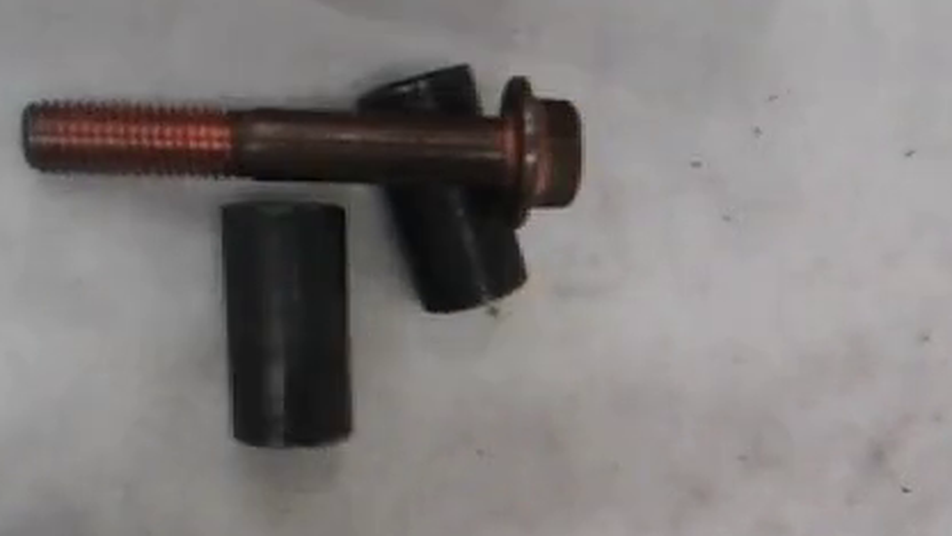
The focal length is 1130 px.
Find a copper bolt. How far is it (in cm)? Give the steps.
Pixel: (305, 140)
Endpoints: (66, 171), (580, 147)
Size in pixels = √((580 - 66)² + (171 - 147)²) = 515 px
True size ≈ 7.1 cm
Distance from the camera = focal length · true size / size in pixels = 1130 · 7.1 / 515 = 15.6 cm
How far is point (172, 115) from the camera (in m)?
0.151
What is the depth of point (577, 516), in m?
0.206
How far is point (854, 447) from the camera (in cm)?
23.7
